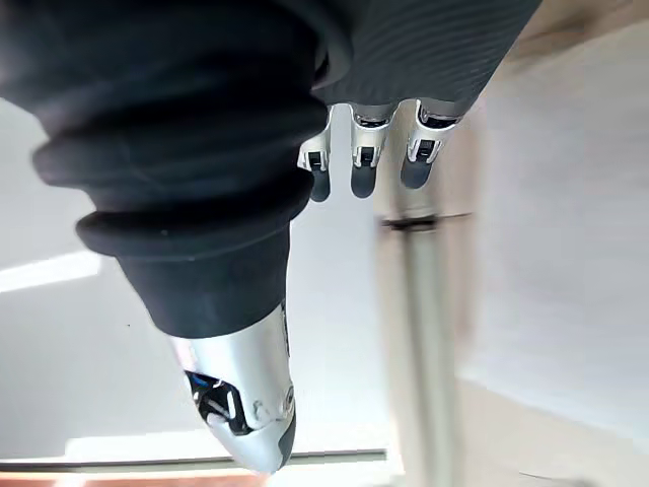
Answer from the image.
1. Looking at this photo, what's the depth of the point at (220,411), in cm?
7.8
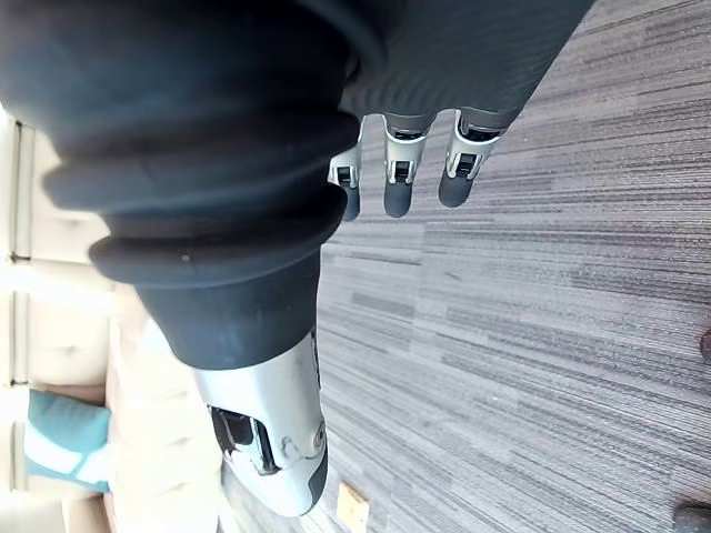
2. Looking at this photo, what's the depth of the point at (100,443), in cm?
138.0
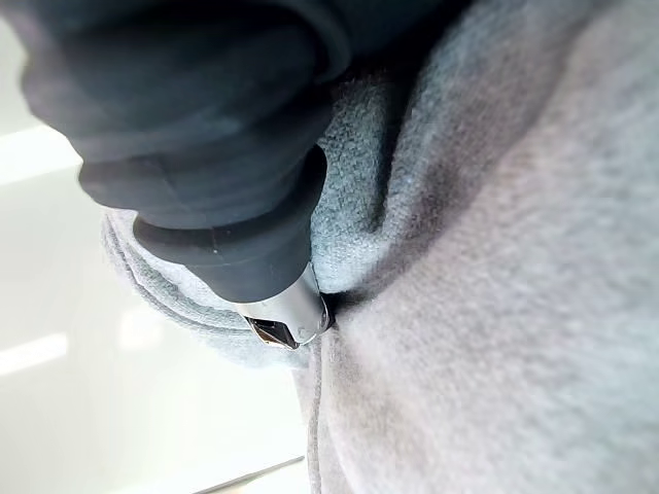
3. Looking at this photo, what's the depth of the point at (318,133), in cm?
6.0
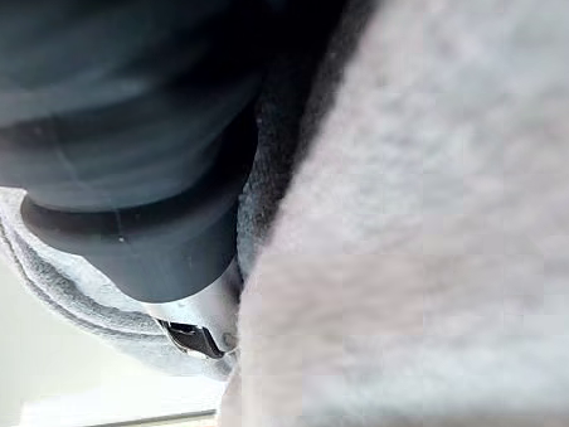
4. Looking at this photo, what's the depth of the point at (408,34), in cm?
5.6
